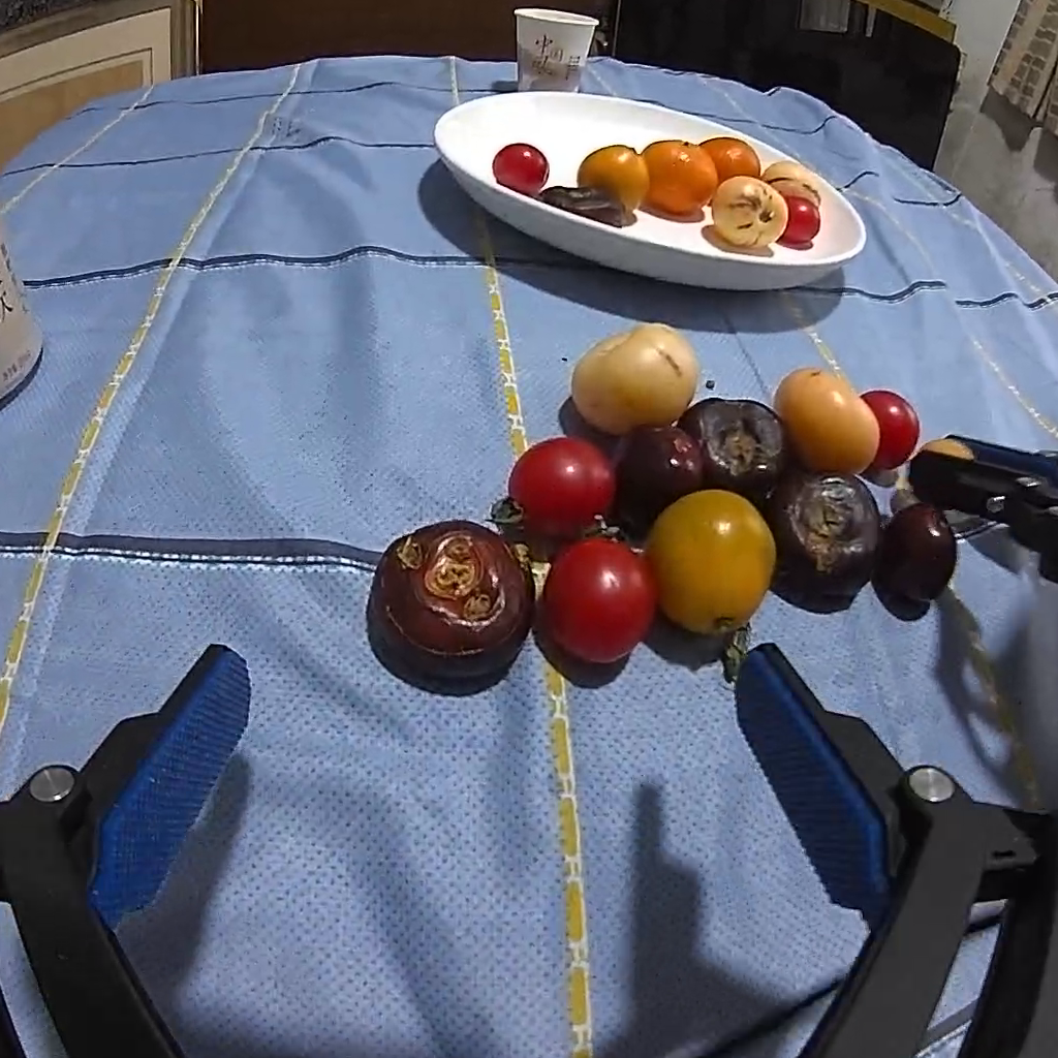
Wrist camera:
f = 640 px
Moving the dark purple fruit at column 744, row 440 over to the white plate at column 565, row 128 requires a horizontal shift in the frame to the left.
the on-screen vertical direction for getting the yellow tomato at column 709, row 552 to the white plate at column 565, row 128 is up
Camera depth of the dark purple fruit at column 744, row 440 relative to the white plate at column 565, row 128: closer.
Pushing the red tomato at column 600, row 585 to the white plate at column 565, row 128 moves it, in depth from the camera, farther
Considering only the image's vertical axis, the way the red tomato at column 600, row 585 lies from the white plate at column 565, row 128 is down.
